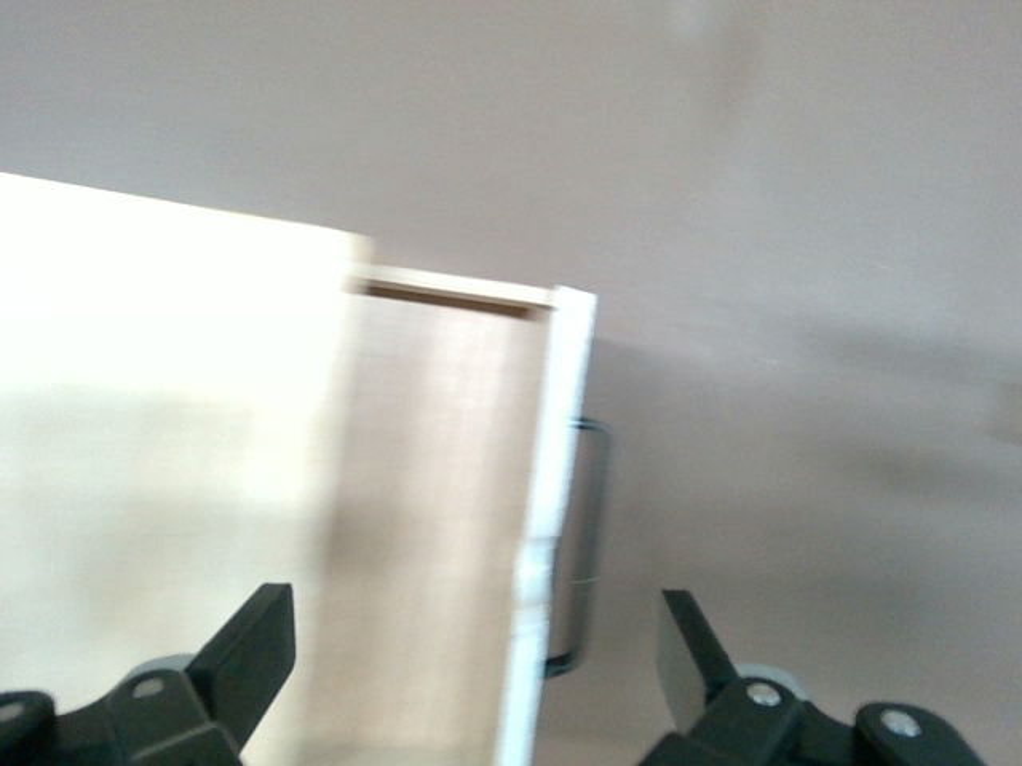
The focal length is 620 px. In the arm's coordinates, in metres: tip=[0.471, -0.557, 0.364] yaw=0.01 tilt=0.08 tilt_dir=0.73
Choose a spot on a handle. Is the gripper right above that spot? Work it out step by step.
Handle: at (583, 581)
Spot straight below the gripper: (478, 447)
Error right in the picture ≈ 0.090 m
Error up in the picture ≈ -0.123 m
Picture right, in the arm's axes = (cos(yaw), sin(yaw)) = (cos(0.01), sin(0.01)) = (1.000, 0.010)
Picture up, in the arm's axes = (-sin(yaw), cos(yaw)) = (-0.010, 1.000)
Move = error right × picture right + error up × picture up = 0.090 × (1.000, 0.010) + (-0.123) × (-0.010, 1.000) = (0.091, -0.122) m
Goal = tip + move = (0.471, -0.557) + (0.091, -0.122) = (0.562, -0.679) m
Length of the move = √(0.091² + (-0.122)²) = 0.152 m
Lined up (within 0.02 m)? 0.152 ≥ 0.02, so no
